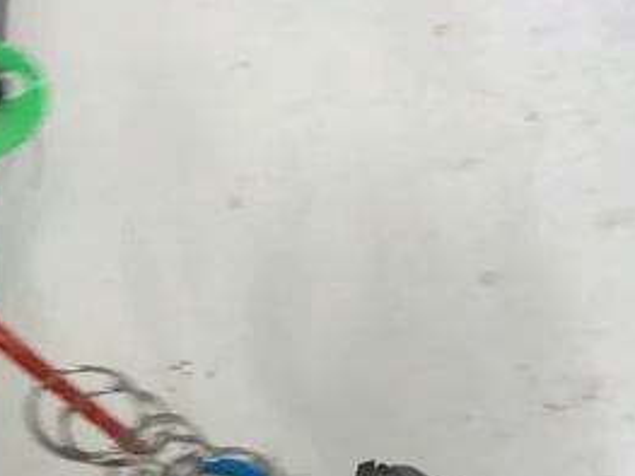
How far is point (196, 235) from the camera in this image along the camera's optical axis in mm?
477

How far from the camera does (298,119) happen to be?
496 mm

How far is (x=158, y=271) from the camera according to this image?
47.3 centimetres

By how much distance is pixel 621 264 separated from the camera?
1.304 feet

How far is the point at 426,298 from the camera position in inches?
16.43

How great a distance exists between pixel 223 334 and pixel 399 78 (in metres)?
0.14

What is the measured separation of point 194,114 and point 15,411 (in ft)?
0.56

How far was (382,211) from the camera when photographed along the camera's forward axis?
0.45 meters

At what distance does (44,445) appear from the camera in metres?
0.43

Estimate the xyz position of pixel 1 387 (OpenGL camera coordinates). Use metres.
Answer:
(-0.146, -0.069, -0.467)

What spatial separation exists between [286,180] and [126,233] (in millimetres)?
81

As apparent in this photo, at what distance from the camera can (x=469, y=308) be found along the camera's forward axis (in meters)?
0.41

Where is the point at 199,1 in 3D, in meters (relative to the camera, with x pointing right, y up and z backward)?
(-0.065, 0.125, -0.572)

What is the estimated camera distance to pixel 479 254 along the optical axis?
42.0cm

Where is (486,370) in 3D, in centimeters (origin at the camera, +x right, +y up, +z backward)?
(6.0, -4.9, -38.9)
